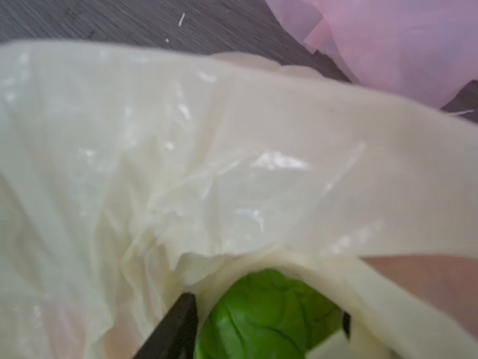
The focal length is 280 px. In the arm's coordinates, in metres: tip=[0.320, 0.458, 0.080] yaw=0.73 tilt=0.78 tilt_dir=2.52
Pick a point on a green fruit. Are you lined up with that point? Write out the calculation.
Green fruit: pixel (257, 349)
Going straight down, the gripper lands at: (280, 305)
Gap right in the picture ≈ -0.005 m
Gap up in the picture ≈ -0.010 m
Picture right, in the arm's axes = (cos(yaw), sin(yaw)) = (cos(0.73), sin(0.73)) = (0.745, 0.667)
Picture up, in the arm's axes = (-sin(yaw), cos(yaw)) = (-0.667, 0.745)
Move = gap right × picture right + gap up × picture up = -0.005 × (0.745, 0.667) + (-0.010) × (-0.667, 0.745) = (0.003, -0.011) m
Goal = tip + move = (0.320, 0.458) + (0.003, -0.011) = (0.323, 0.447) m
Length of the move = √(0.003² + (-0.011)²) = 0.011 m
Lined up (within 0.02 m)? 0.011 < 0.02, so yes
